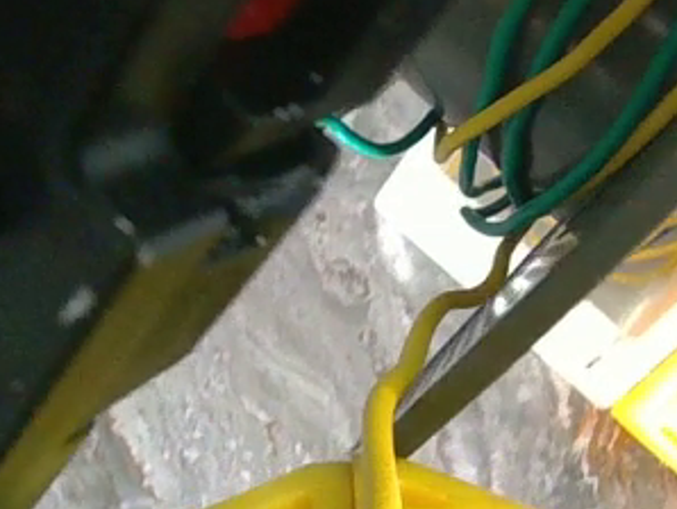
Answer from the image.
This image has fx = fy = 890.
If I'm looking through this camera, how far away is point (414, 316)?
Somewhere near 37.6 cm.
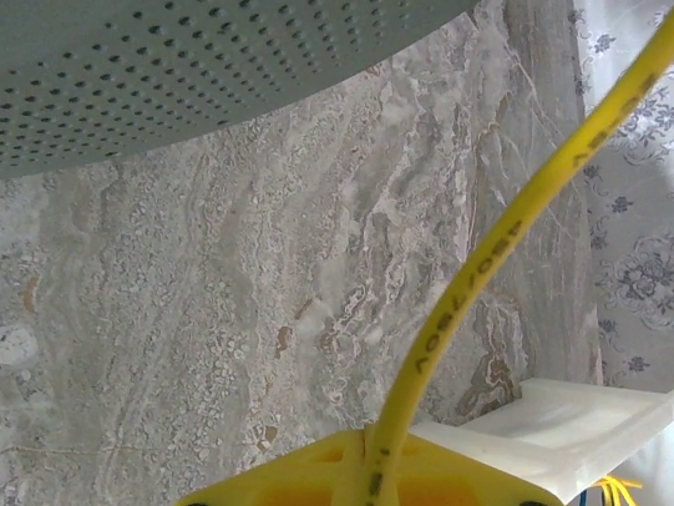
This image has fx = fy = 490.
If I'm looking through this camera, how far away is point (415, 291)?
Somewhere near 22.5 cm.
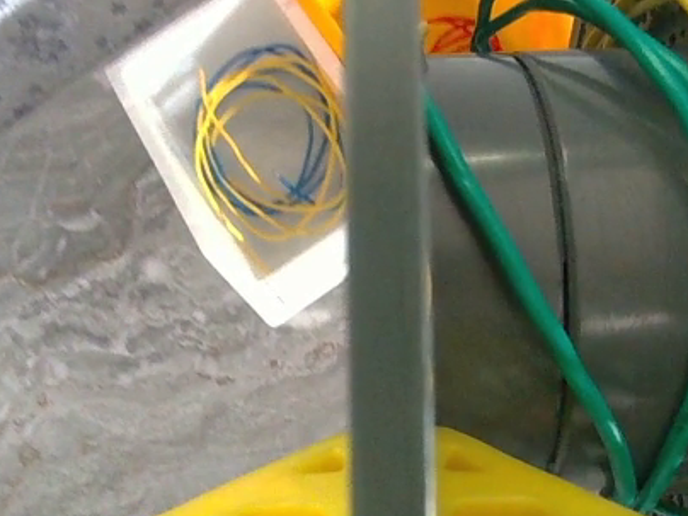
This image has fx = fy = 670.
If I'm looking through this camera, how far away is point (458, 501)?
Somewhere near 7.2 cm.
